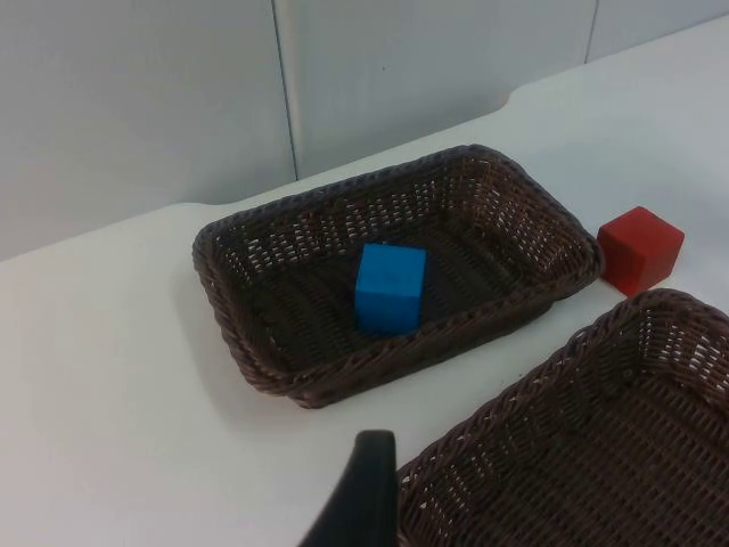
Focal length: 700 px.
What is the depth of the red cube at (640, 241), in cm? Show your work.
Actual size ≈ 6.8 cm
Opposite edges: (613, 286), (657, 216)
Apparent size = sqrt((657 - 613)^2 + (286 - 216)^2) = 83 px
Depth = focal length * actual size / apparent size = 700 * 6.8 / 83 = 57.3 cm
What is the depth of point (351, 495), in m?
0.092
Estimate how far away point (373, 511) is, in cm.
8.8
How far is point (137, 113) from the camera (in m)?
0.624
